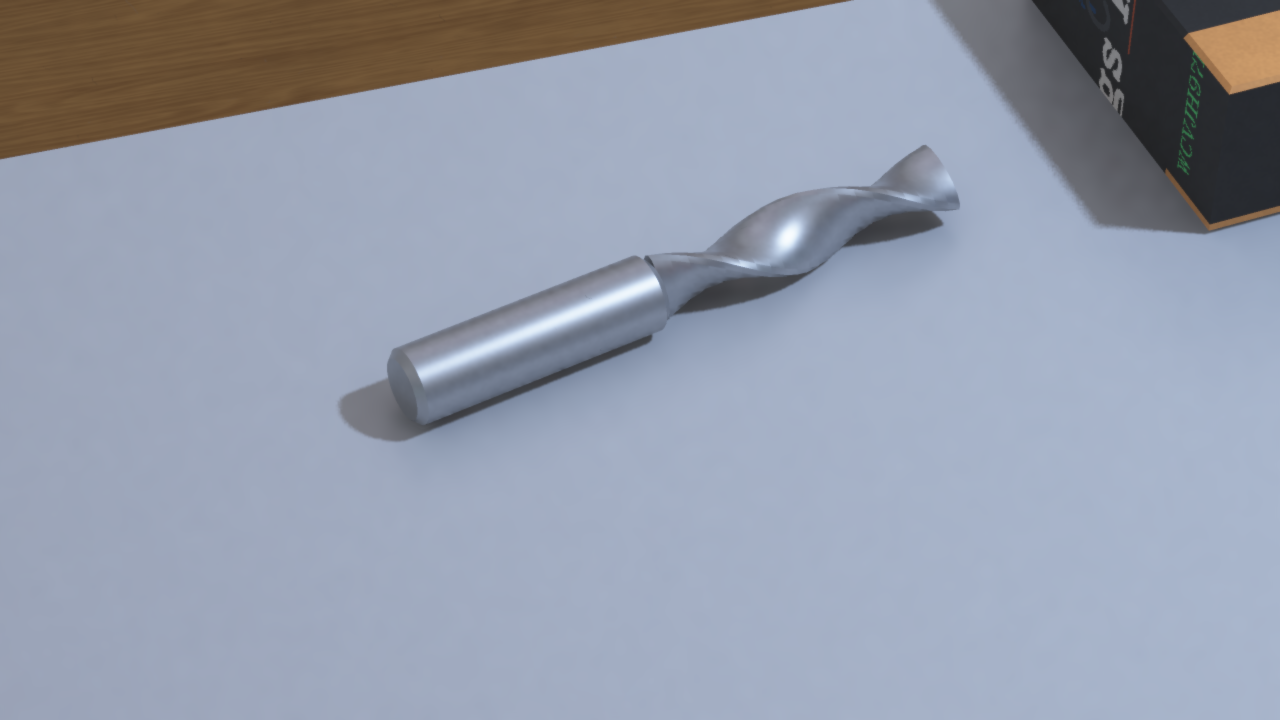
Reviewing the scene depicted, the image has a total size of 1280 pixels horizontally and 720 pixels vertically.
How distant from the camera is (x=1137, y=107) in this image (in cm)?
58.6

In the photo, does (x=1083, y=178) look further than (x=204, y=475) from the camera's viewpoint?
Yes

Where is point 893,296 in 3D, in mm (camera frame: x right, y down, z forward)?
(41, -10, 561)

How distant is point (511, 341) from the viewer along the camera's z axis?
537mm

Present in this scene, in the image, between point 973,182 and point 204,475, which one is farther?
point 973,182

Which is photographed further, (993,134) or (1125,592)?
(993,134)

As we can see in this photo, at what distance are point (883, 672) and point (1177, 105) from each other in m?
0.123

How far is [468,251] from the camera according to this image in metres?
0.569

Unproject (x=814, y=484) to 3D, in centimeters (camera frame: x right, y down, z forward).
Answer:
(2.7, 1.9, 53.0)

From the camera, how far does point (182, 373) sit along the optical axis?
548 millimetres

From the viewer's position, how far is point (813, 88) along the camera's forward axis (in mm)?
600

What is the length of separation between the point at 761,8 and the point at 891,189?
147.9 cm

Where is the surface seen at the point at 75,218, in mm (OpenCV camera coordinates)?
(-93, -23, 575)

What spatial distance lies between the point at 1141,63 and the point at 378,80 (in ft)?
4.680

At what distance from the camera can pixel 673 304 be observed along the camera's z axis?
55.3 centimetres

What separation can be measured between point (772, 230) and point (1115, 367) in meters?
0.059

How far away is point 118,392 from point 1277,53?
0.193m

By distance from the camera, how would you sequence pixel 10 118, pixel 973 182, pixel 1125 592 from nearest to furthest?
pixel 1125 592
pixel 973 182
pixel 10 118

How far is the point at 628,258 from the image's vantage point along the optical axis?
550 millimetres

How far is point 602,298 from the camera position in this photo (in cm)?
54.3

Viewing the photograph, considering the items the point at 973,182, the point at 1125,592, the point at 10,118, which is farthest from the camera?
the point at 10,118

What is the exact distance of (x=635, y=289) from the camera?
1.788 ft

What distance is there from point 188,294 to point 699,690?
118mm
